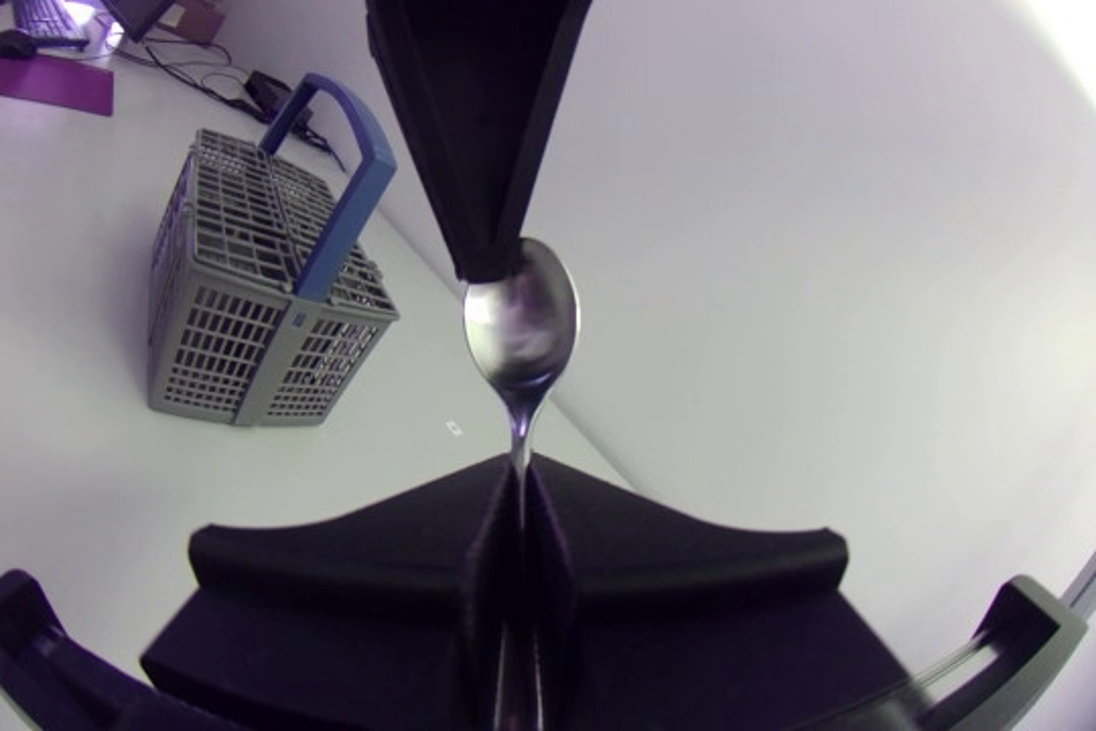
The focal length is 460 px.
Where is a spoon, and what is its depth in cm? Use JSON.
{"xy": [518, 307], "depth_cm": 11.5}
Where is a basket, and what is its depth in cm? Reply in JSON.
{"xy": [270, 307], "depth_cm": 23.3}
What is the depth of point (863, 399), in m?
0.523
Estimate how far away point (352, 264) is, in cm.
30.5
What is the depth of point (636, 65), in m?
0.653
